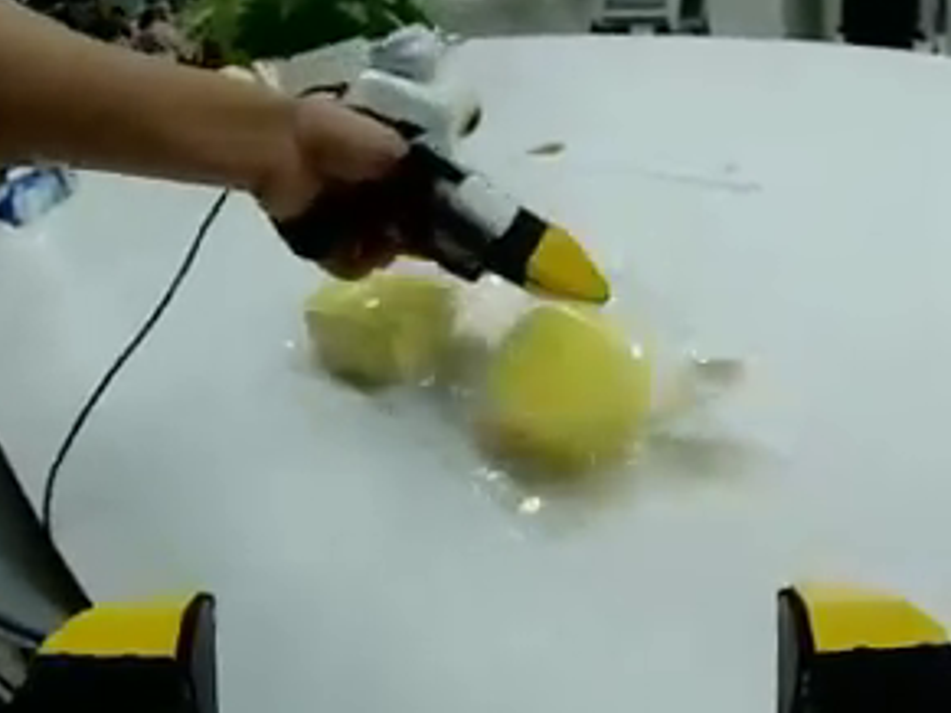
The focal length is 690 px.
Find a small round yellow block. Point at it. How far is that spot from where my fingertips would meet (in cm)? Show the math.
Where the fingertips would meet: at (551, 579), depth ≈ 12.8 cm
Small round yellow block: at (380, 325), depth ≈ 41.8 cm
Ahead = object depth - fingertip depth = 41.8 - 12.8 = 29.0 cm
Right of the fingertips ≈ -8.0 cm
Down from the fingertips ≈ -3.8 cm
Distance = √(ahead² + right² + down²) = √(29.0² + (-8.0)² + (-3.8)²) = 30.3 cm
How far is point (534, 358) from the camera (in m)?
0.352
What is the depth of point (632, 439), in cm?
34.7
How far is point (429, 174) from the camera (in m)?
0.354
